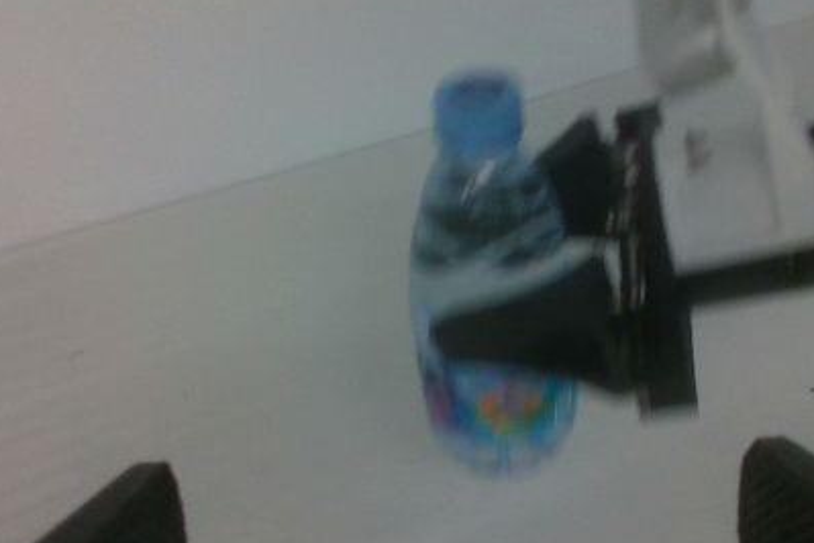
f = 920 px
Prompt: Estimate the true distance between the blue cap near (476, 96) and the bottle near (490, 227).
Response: Straight line: 4.8cm.

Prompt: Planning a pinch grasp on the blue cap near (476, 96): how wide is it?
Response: Looks like 3.1cm.

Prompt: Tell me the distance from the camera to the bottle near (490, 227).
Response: The depth is 33.2cm.

